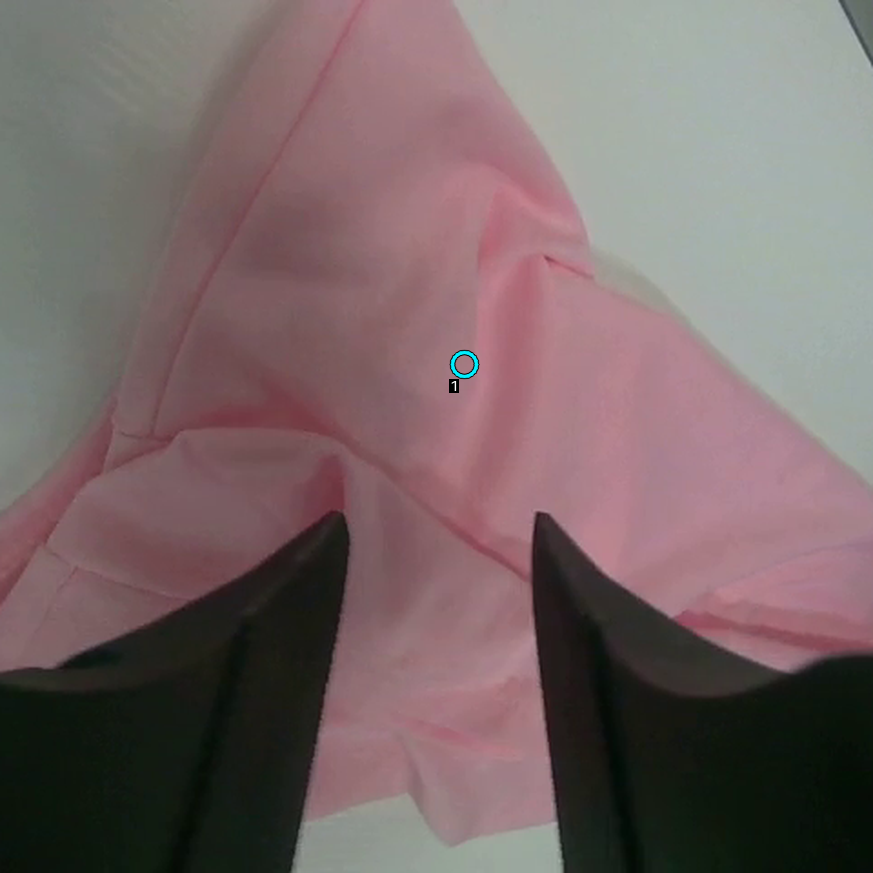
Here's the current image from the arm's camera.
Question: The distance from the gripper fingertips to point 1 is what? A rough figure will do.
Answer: 64 millimetres

